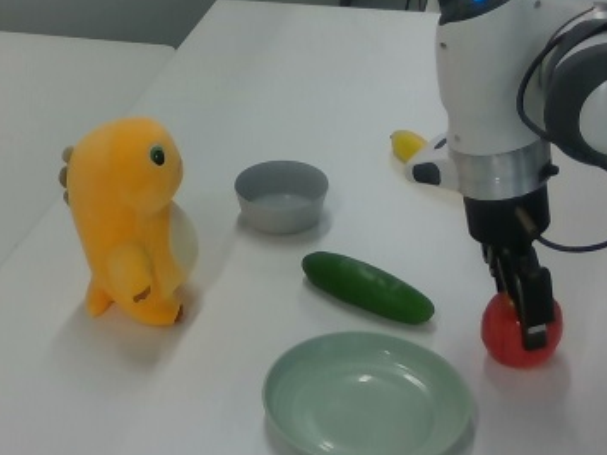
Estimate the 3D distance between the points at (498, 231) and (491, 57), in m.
0.175
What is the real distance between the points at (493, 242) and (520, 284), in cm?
4.8
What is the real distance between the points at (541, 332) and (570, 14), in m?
0.306
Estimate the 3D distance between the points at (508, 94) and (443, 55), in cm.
6.4
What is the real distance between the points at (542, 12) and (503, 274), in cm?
25.4
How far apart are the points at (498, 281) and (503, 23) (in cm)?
31.2
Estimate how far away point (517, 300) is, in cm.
99.8
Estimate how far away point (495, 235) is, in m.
0.971
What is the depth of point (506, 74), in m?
0.877
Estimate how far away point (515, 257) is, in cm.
97.6
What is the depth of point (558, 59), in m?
0.843
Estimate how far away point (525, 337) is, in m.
1.017
